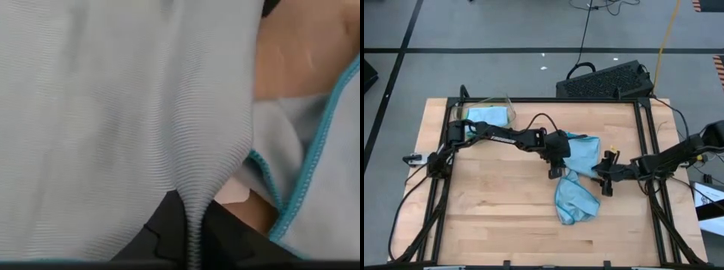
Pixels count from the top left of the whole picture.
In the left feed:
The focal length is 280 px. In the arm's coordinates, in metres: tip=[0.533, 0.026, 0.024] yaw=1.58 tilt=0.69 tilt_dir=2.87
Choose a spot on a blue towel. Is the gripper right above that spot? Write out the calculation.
Blue towel: at (196, 206)
Spot straight below the gripper: (171, 213)
Offset right in the picture ≈ -0.003 m
Offset up in the picture ≈ -0.004 m
Picture right, in the arm's axes = (cos(yaw), sin(yaw)) = (cos(1.58), sin(1.58)) = (-0.009, 1.000)
Picture up, in the arm's axes = (-sin(yaw), cos(yaw)) = (-1.000, -0.009)
Move = offset right × picture right + offset up × picture up = -0.003 × (-0.009, 1.000) + (-0.004) × (-1.000, -0.009) = (0.004, -0.003) m
Target = tip + move = (0.533, 0.026) + (0.004, -0.003) = (0.537, 0.023) m
Length of the move = √(0.004² + (-0.003)²) = 0.005 m
Lined up (within 0.02 m)? 0.005 < 0.02, so yes
